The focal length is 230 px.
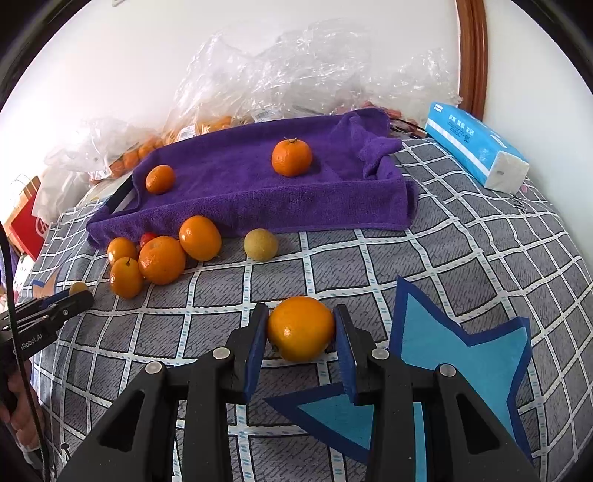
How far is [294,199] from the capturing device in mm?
161

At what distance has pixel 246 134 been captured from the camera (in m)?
0.30

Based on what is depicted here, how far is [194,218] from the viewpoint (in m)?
0.16

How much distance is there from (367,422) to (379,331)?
52 millimetres

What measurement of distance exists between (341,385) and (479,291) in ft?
0.35

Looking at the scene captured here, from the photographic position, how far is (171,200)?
9.12 inches

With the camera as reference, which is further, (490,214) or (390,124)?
(390,124)

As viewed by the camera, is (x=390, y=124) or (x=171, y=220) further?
(x=390, y=124)

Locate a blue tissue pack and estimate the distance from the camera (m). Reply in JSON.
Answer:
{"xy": [478, 148], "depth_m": 0.186}

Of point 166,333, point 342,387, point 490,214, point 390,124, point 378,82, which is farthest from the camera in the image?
point 378,82

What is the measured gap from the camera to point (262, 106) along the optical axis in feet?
1.04

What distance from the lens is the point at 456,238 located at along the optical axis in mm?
144

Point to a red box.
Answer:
(28, 223)

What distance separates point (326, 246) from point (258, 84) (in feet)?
1.12

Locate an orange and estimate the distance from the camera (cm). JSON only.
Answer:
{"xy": [299, 331], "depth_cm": 9.8}

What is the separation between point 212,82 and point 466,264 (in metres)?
0.48

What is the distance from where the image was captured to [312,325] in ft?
0.33

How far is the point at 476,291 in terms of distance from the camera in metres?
0.12

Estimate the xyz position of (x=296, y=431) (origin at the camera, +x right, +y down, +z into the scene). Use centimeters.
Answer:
(-0.2, 8.1, 8.1)

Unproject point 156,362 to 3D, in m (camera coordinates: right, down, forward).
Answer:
(-0.053, 0.040, 0.065)
